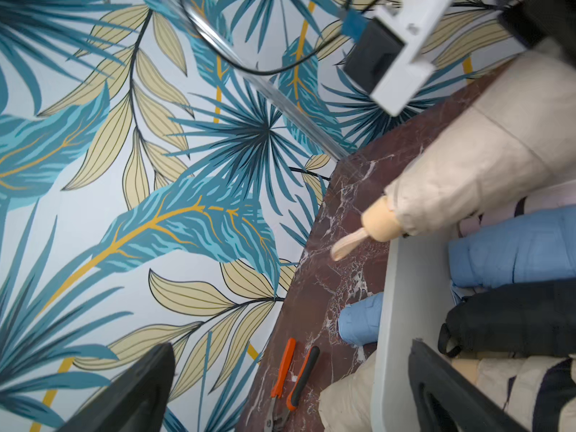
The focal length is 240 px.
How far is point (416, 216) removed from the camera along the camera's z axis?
6.38 inches

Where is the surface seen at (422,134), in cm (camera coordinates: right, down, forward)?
(32.1, -18.2, 57.4)

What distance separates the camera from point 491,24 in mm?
483

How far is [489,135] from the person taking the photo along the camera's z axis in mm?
129

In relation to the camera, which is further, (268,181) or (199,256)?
(268,181)

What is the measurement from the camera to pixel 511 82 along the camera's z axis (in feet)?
0.409

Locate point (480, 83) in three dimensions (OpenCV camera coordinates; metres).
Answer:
(0.405, -0.261, 0.508)

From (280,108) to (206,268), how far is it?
0.557 meters

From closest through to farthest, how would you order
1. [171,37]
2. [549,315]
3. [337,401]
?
1. [549,315]
2. [337,401]
3. [171,37]

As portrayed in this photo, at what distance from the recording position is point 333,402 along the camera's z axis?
333mm

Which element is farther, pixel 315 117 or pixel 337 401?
pixel 315 117

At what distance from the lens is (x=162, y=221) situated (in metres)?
0.607

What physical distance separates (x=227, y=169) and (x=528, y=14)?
66.9 cm

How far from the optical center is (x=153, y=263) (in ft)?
1.902

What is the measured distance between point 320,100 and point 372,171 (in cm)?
29.3

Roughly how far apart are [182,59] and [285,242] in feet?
1.953

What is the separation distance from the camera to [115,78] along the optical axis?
0.618 metres

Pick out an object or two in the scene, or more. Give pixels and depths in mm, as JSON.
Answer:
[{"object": "wooden handle", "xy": [376, 224], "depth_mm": 179}]
